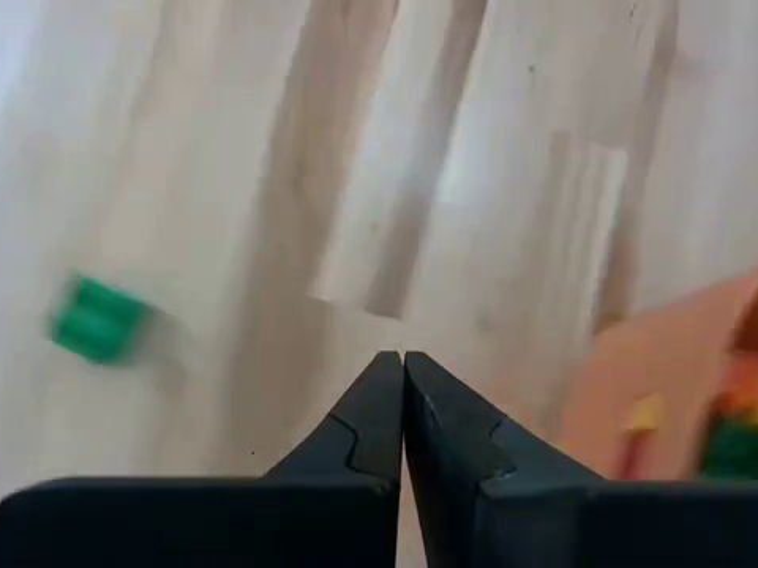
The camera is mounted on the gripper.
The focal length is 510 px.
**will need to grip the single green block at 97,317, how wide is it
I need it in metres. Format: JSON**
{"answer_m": 0.037}

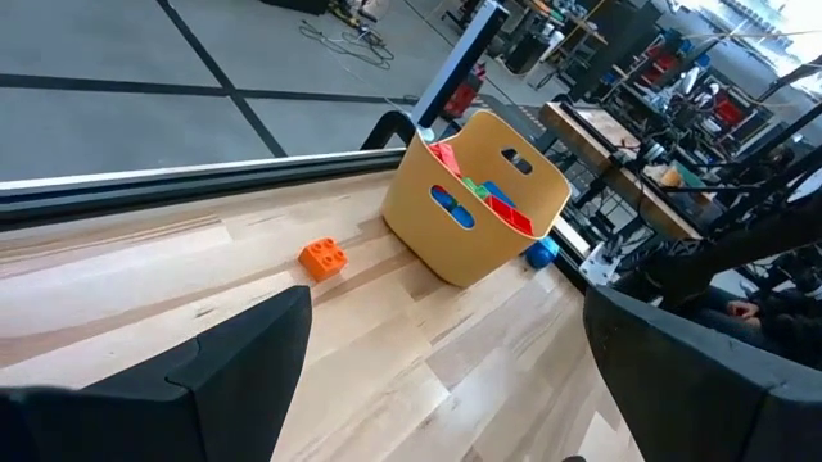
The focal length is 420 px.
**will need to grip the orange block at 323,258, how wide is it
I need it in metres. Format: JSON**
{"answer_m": 0.039}

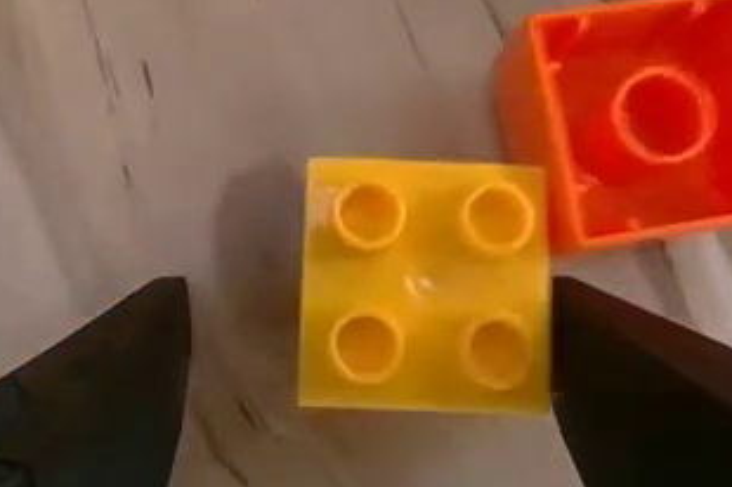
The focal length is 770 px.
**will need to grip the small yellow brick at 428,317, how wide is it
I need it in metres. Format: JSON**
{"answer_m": 0.032}

